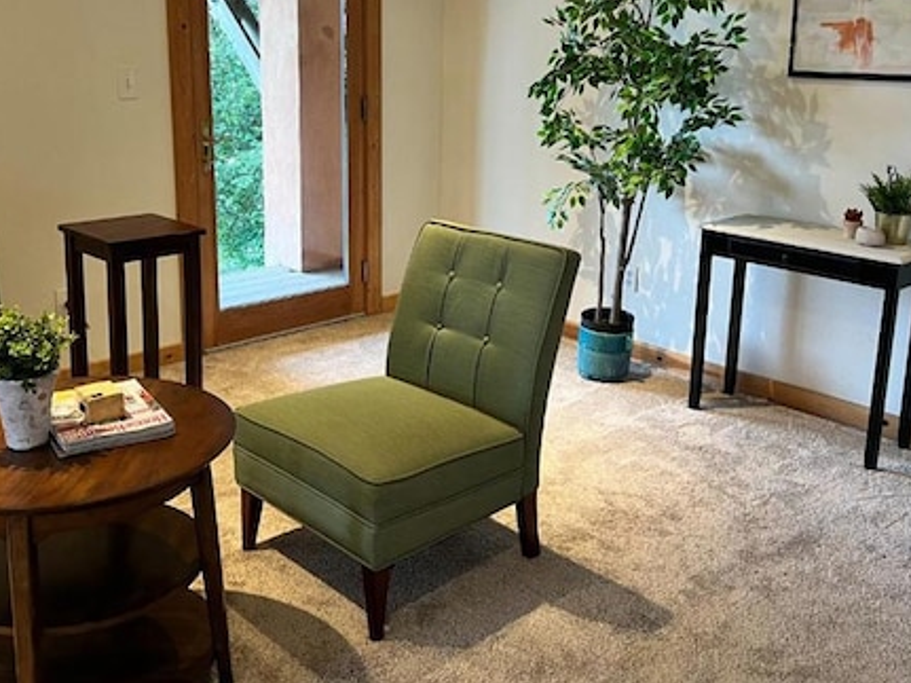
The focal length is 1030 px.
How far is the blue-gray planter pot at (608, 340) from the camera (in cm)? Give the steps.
Edge pixels: (604, 307), (604, 383)
Real span ≈ 31.1 cm
Span in pixels = 383 − 307 = 76 px
Depth = focal length × real span ÷ span in pixels = 1030 × 31.1 ÷ 76 = 421.5 cm
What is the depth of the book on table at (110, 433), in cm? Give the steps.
Edge pixels: (51, 444), (172, 419)
Real span ≈ 26.5 cm
Span in pixels = √((172 − 51)² + (444 − 419)²) = 124 px
Depth = focal length × real span ÷ span in pixels = 1030 × 26.5 ÷ 124 = 220.1 cm
